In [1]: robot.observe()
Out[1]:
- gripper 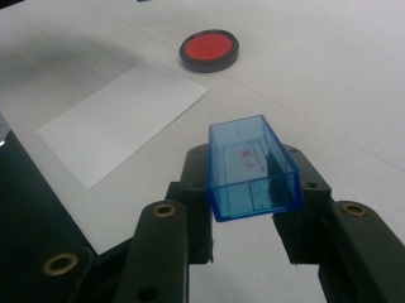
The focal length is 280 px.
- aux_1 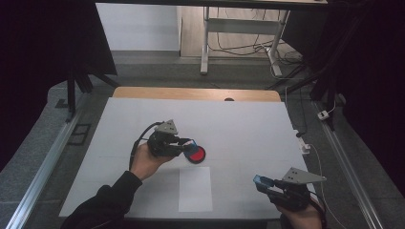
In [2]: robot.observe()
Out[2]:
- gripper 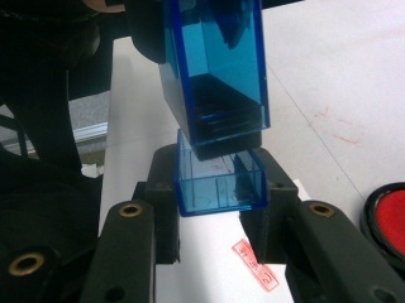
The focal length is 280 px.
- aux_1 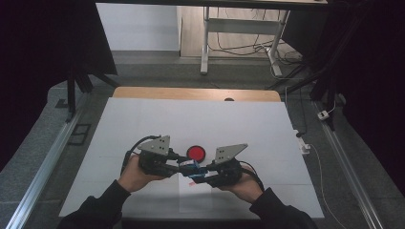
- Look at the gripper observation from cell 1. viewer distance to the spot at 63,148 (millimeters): 268
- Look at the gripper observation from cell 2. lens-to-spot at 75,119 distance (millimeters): 1384
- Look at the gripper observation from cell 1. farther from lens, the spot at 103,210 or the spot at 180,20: spot at 180,20
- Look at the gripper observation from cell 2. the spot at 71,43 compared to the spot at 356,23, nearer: spot at 71,43
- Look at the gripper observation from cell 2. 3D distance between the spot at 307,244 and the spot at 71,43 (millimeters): 283
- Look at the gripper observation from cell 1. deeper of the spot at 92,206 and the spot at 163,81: spot at 163,81
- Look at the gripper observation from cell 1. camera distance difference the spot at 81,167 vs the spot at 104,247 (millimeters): 49
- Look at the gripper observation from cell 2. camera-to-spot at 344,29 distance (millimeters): 372
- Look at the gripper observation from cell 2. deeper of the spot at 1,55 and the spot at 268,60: spot at 268,60
